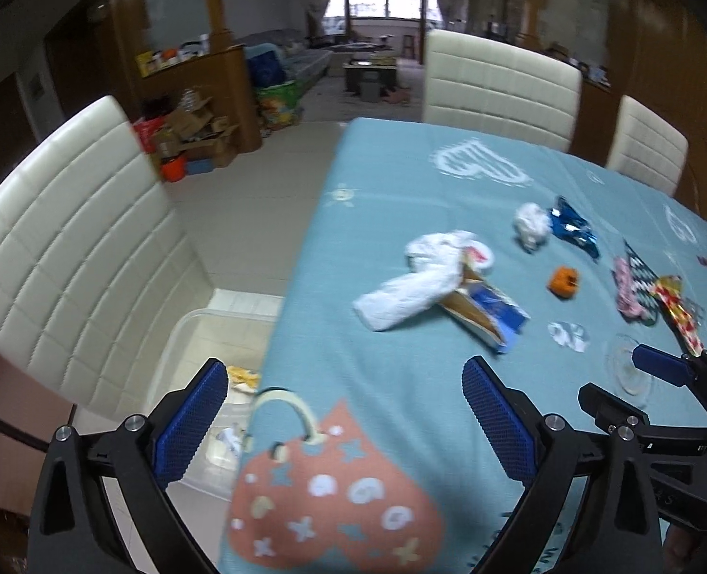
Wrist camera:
Find the depth of the surface at (475, 459).
[a] 98 mm [b] 56 mm [c] 297 mm [d] 170 mm
d
distance from camera to the surface at (256, 266)?
[a] 422 mm [b] 1316 mm [c] 239 mm [d] 745 mm
b
Can you tell how far the surface at (231, 358) is from the camera?
[a] 143 mm [b] 519 mm [c] 220 mm [d] 338 mm
b
What's the range from the camera to the surface at (300, 347)?
[a] 114 mm [b] 231 mm [c] 465 mm
b
If I drew a straight line from the surface at (231, 358) to the surface at (352, 33), how long would it be?
[a] 6162 mm [b] 9902 mm
a
